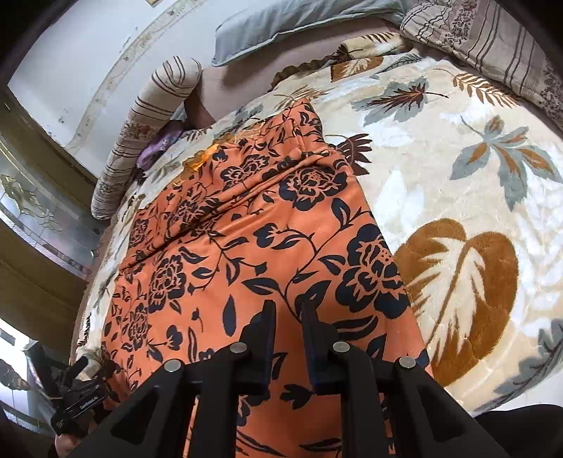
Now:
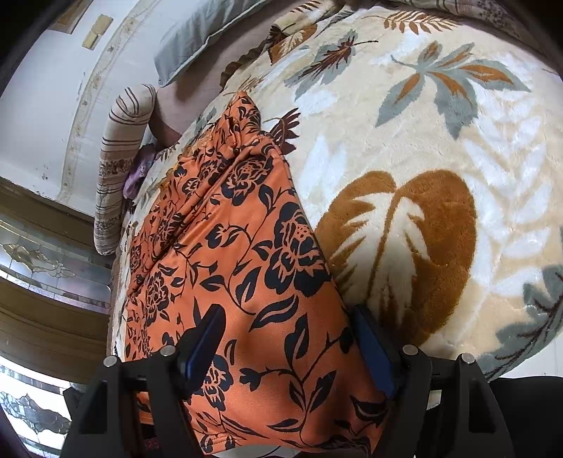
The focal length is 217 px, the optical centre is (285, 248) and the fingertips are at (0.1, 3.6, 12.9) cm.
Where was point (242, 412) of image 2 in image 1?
[268, 429]
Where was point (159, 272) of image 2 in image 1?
[179, 256]
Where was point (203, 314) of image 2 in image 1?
[246, 316]
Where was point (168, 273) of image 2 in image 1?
[192, 260]
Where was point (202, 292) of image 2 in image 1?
[244, 292]
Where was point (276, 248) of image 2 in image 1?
[351, 266]
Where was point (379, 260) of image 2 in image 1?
[450, 295]
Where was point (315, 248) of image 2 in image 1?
[398, 274]
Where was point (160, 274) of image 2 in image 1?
[180, 258]
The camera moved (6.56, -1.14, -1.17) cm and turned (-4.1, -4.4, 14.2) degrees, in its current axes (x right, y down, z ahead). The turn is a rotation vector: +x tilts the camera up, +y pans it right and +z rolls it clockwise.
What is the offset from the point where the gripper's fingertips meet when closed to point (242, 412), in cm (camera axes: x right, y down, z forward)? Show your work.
Same point in image 1: (268, 429)
Lens distortion: too large to triangulate
Estimated depth ≈ 13.8 cm
Right of the camera ≈ -3.5 cm
Down from the camera ≈ 13.5 cm
Offset = (right, down, depth) - fingertips = (-3.5, 13.5, 13.8) - (0.1, 3.6, 12.9) = (-3.6, 9.9, 0.9) cm
Between the fingers? no
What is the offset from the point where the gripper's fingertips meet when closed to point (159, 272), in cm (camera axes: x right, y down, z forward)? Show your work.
Same point in image 1: (179, 256)
Lens distortion: too large to triangulate
Estimated depth ≈ 25.2 cm
Right of the camera ≈ -16.7 cm
Down from the camera ≈ 3.2 cm
Offset = (right, down, depth) - fingertips = (-16.7, 3.2, 25.2) - (0.1, 3.6, 12.9) = (-16.8, -0.4, 12.3) cm
Between the fingers? no
